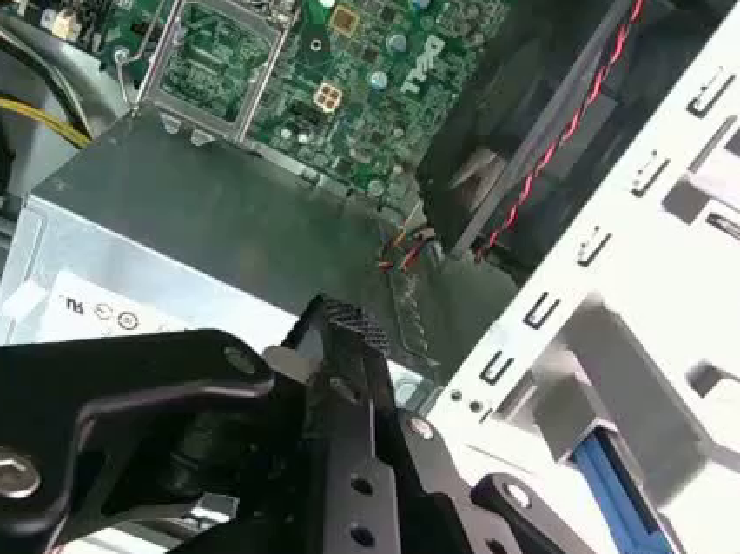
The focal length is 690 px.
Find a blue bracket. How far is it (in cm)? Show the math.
Pixel: (645, 549)
Edge pixels: (618, 543), (655, 524)
Apparent size = √((655 − 618)² + (543 − 524)²) = 42 px
Actual size ≈ 1.9 cm
Distance = focal length × actual size / apparent size = 690 × 1.9 / 42 = 31.2 cm
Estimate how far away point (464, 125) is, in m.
0.25
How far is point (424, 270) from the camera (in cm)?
29.8
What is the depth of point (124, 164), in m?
0.25
